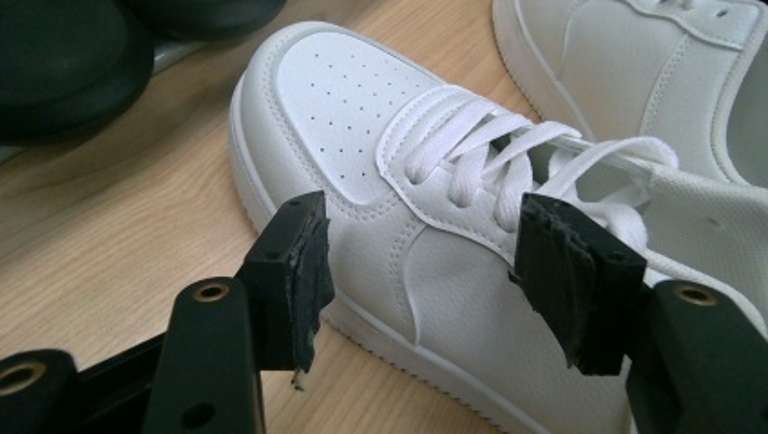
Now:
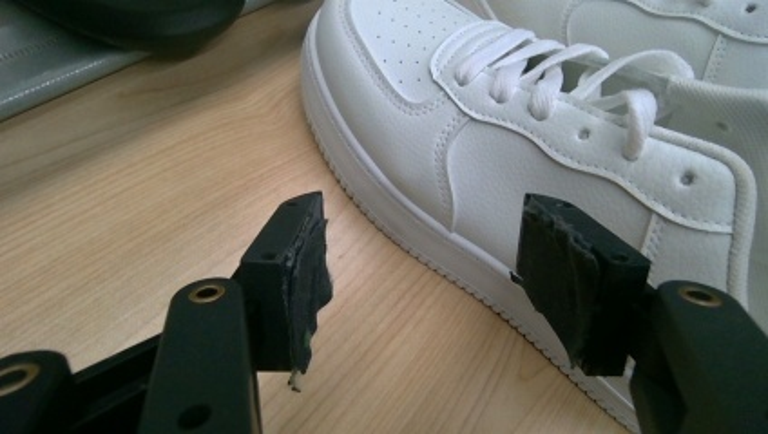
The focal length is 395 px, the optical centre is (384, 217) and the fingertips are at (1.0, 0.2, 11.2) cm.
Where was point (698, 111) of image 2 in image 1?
[684, 205]
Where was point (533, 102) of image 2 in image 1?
[499, 210]
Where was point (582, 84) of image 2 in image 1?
[554, 176]
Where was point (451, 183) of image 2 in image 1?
[411, 298]
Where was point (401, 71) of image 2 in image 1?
[342, 163]
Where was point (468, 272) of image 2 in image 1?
[438, 377]
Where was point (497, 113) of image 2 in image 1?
[458, 219]
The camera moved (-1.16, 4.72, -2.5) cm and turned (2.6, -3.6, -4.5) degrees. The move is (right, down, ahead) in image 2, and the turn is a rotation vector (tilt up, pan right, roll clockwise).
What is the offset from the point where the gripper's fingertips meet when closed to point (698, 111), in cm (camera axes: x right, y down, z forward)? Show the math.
Same point in image 1: (684, 205)
Lens distortion: small
With the camera's turn undone = (684, 205) rotated by (-2.6, 3.6, 4.5) degrees = (725, 249)
Parallax in y = 249 - 111 = 138 px
Pixels from centre = 249 - 217 = 32 px
Depth = (focal length × move down - pixels from centre × move ahead) / parallax = (395 × 4.72 - 32 × (-2.5)) / 138 = (1864.4 - (-80)) / 138 = 1944.4 / 138 = 14.1 cm
Right of the camera ≈ 11.4 cm
Down from the camera ≈ -3.8 cm
From the fingertips = (right, down, depth) - fingertips = (11.4, -3.8, 14.1) - (1.0, 0.2, 11.2) = (10.4, -4.0, 2.9) cm
Would the fingertips close on that exact spot? no
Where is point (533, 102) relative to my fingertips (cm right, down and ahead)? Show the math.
Same point in image 1: (499, 210)
Lens distortion: small
With the camera's turn undone = (499, 210) rotated by (-2.6, 3.6, 4.5) degrees = (526, 238)
Parallax in y = 238 - 102 = 136 px
Pixels from centre = 238 - 217 = 21 px
Depth = (focal length × move down - pixels from centre × move ahead) / parallax = (395 × 4.72 - 21 × (-2.5)) / 136 = (1864.4 - (-52.5)) / 136 = 1916.9 / 136 = 14.1 cm
Right of the camera = (x - centre x) × depth / focal length = (533 - 384) × 14.1 / 395 = 5.3 cm
Down from the camera = (y - centre y) × depth / focal length = (102 - 217) × 14.1 / 395 = -4.1 cm
From the fingertips = (right, down, depth) - fingertips = (5.3, -4.1, 14.1) - (1.0, 0.2, 11.2) = (4.3, -4.3, 2.9) cm
Would the fingertips close on that exact spot? no
